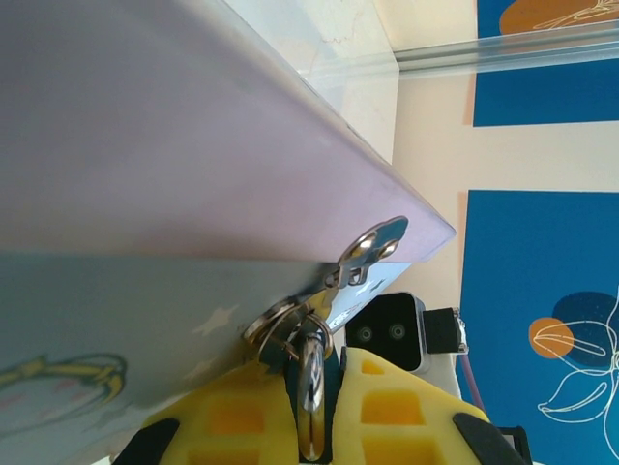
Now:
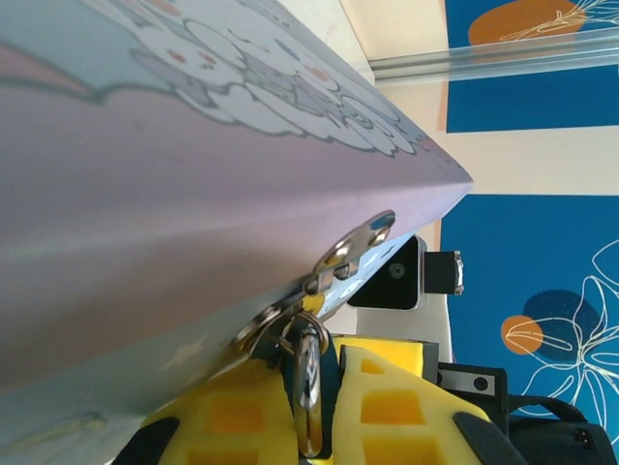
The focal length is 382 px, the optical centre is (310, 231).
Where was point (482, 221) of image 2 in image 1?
[509, 218]
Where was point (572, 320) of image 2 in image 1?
[605, 323]
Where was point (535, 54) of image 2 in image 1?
[571, 44]
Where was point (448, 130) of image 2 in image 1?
[474, 124]
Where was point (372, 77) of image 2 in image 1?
[397, 68]
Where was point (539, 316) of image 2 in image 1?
[569, 319]
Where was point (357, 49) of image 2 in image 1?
[382, 39]
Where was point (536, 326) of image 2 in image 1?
[566, 330]
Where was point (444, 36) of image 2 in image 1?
[474, 25]
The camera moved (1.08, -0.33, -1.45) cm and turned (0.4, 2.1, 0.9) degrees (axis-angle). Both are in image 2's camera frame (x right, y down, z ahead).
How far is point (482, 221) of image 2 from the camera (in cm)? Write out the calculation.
Same point in image 1: (509, 218)
Lens distortion: small
Corrected for the turn = (509, 218) rotated by (-0.4, -2.1, -0.9) degrees = (491, 218)
Shift in x = 491 − 482 = 9 px, too small to triangulate
Estimated depth ≈ 64.6 cm
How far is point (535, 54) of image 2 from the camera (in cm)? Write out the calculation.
Same point in image 1: (571, 44)
Lens distortion: small
Corrected for the turn = (571, 44) rotated by (-0.4, -2.1, -0.9) degrees = (547, 48)
Shift in x = 547 − 535 = 12 px
Pixels from centre = 547 − 310 = 237 px
Depth = (focal length × move right − pixels from centre × move ahead) ÷ shift = (382 × 1.08 − 237 × (-1.45)) ÷ 12 = (412.56 − (-343.65)) ÷ 12 = 756.21 ÷ 12 = 63.0 cm
